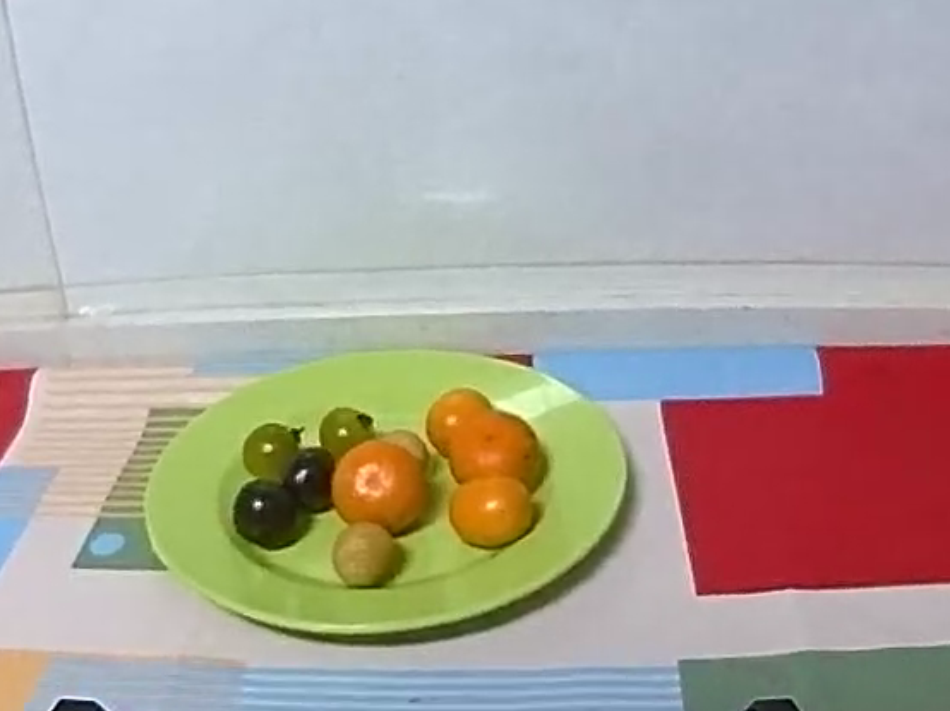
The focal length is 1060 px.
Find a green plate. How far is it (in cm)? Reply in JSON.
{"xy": [547, 554], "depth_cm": 42.0}
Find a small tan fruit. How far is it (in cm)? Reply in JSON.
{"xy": [362, 562], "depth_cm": 42.2}
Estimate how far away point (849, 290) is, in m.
0.538
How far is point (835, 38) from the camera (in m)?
0.475
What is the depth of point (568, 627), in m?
0.405
